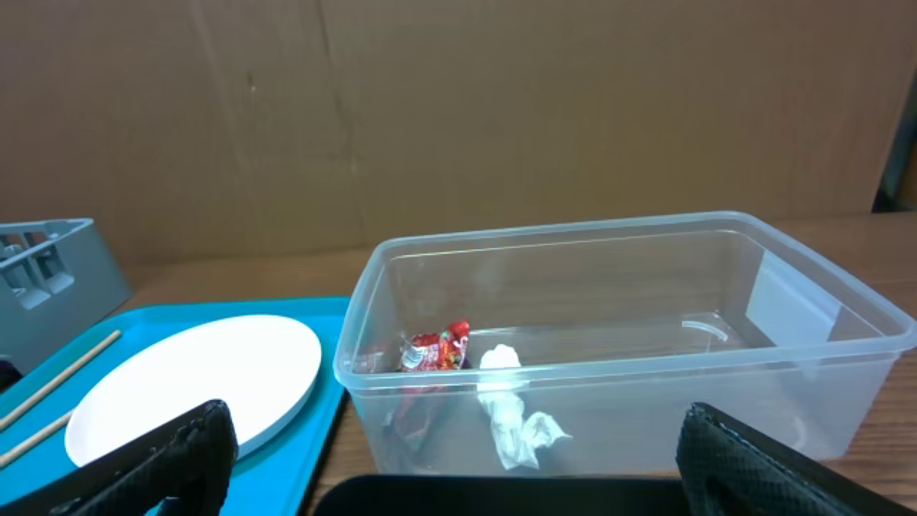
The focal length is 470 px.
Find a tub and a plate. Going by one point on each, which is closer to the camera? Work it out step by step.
Tub: at (803, 310), depth ≈ 32.3 cm
Plate: at (194, 380), depth ≈ 40.5 cm
Depths: 32.3 < 40.5
Closer to the camera: tub
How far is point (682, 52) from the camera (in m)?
0.53
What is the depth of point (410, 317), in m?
0.42
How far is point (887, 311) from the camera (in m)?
0.25
